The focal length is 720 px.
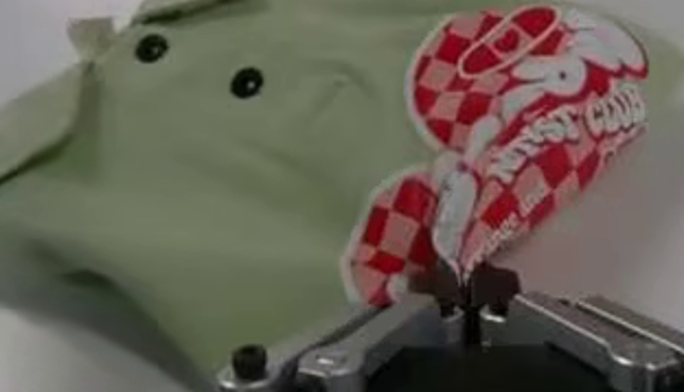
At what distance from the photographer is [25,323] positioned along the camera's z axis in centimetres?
27.7

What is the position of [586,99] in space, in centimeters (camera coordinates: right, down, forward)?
(8.1, -3.2, 22.8)

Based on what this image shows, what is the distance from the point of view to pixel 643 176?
0.820ft

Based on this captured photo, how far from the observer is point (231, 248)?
0.831 ft

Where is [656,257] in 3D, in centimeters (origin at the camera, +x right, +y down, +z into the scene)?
(10.1, 2.0, 22.2)

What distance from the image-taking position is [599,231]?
237mm

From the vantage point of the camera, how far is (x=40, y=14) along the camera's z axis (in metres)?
0.516

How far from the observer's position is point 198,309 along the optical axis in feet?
0.782

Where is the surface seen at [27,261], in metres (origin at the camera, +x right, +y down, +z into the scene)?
(-0.115, 0.023, 0.289)

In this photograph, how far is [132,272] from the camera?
0.254 meters

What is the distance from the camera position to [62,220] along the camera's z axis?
286mm

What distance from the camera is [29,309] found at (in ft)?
0.919
